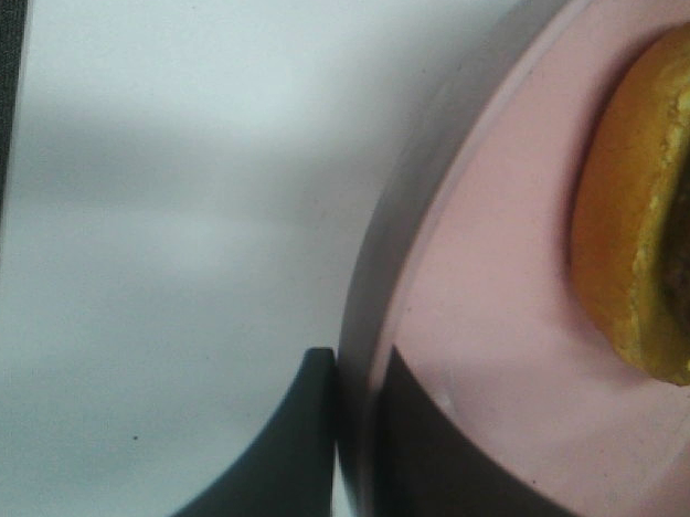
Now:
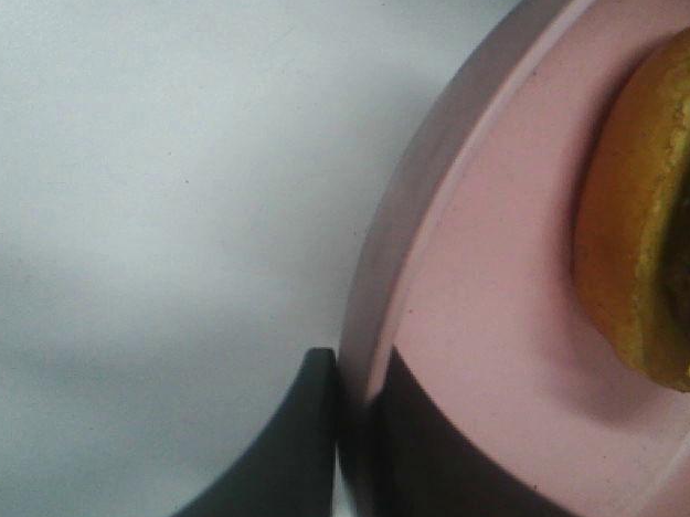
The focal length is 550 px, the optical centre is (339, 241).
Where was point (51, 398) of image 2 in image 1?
hidden
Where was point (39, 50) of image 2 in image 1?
[315, 26]
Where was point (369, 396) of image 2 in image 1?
moved
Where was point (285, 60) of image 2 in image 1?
out of view
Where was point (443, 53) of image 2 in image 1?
out of view
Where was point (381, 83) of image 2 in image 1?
out of view
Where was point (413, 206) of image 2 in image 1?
moved
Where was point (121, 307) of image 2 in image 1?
hidden
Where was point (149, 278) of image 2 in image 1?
hidden
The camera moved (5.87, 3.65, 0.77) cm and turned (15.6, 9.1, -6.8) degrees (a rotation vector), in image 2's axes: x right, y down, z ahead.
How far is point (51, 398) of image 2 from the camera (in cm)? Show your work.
In image 1: hidden, so can't triangulate
Estimated depth ≈ 17.6 cm
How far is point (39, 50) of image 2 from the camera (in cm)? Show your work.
In image 1: (315, 26)
Lens distortion: small
Without the rotation = (315, 26) rotated by (-15.6, -9.1, 6.8) degrees = (246, 177)
Parallax in x = 246 - 39 = 207 px
Pixels from centre = 246 - 339 = -93 px
Depth = (focal length × move right - pixels from centre × move ahead) / parallax = (550 × 5.87 - (-93) × 0.77) / 207 = (3228.5 - (-71.61)) / 207 = 3300.11 / 207 = 15.9 cm
